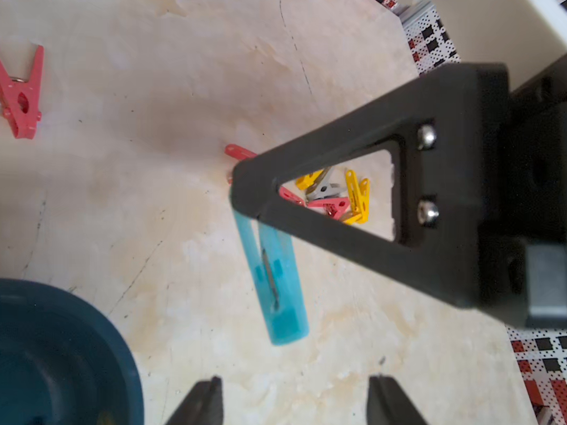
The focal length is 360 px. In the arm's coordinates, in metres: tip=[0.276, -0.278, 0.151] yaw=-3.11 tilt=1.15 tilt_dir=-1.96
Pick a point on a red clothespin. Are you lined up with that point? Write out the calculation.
Red clothespin: pixel (16, 91)
Spot straight below the gripper: (116, 404)
Gap right in the image ≈ -0.090 m
Gap up in the image ≈ 0.137 m
Image right, in the arm's axes = (cos(yaw), sin(yaw)) = (cos(-3.11), sin(-3.11)) = (-1.000, -0.032)
Image up, in the arm's axes = (-sin(yaw), cos(yaw)) = (0.032, -1.000)
Move = gap right × image right + gap up × image up = -0.090 × (-1.000, -0.032) + 0.137 × (0.032, -1.000) = (0.094, -0.134) m
Target = tip + move = (0.276, -0.278) + (0.094, -0.134) = (0.370, -0.412) m
Length of the move = √(0.094² + (-0.134)²) = 0.164 m
Lined up (within 0.02 m)? 0.164 ≥ 0.02, so no
